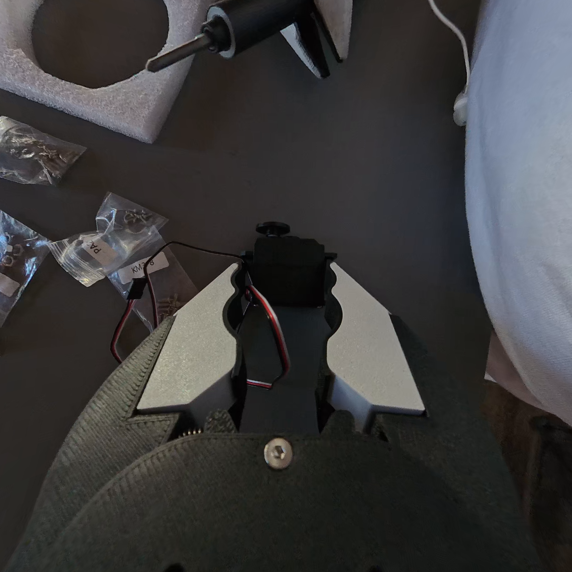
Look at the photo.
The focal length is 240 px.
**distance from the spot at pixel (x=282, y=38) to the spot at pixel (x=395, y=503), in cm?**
24.2 cm.

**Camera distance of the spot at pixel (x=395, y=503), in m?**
0.043 m.

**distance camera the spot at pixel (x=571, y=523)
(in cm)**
120.8 cm.

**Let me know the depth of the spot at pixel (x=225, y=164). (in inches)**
6.2 in.

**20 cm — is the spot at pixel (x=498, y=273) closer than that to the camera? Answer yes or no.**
Yes.

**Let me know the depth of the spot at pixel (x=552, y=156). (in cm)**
10.8 cm.

